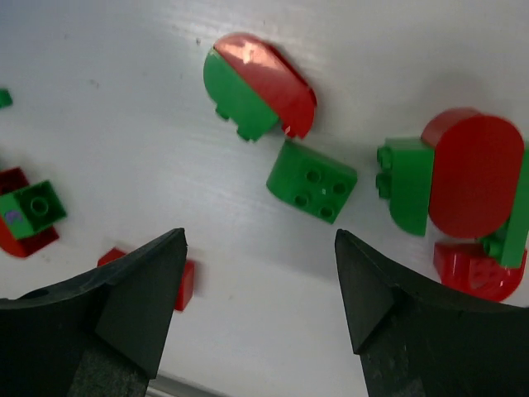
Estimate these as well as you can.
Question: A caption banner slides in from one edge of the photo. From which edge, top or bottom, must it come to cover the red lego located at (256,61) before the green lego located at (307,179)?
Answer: top

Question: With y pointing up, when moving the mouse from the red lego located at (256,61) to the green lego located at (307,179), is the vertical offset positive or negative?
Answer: negative

